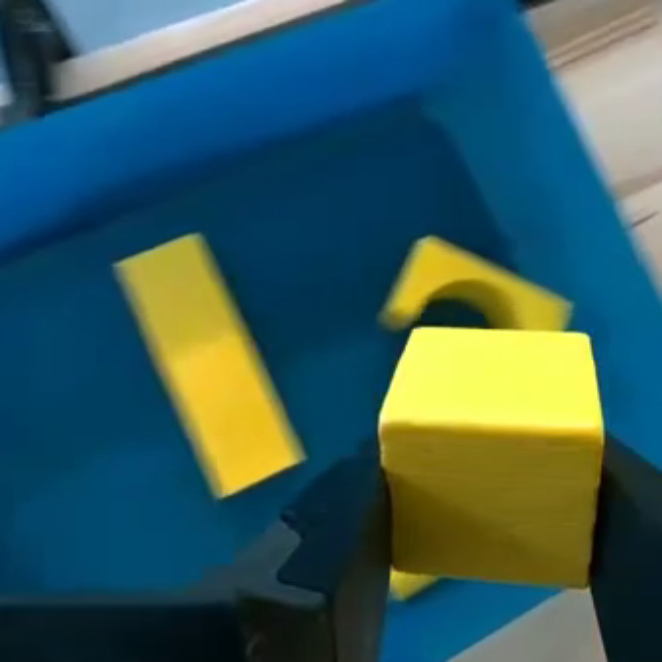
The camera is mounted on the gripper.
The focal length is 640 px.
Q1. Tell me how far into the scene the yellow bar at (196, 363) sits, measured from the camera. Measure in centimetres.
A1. In this image, the depth of the yellow bar at (196, 363) is roughly 22.1 centimetres.

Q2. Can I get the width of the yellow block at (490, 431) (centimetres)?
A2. The real-world width of the yellow block at (490, 431) is close to 3.0 centimetres.

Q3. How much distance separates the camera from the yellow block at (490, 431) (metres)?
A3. Seen from the camera, the yellow block at (490, 431) lies at a depth of 0.085 metres.

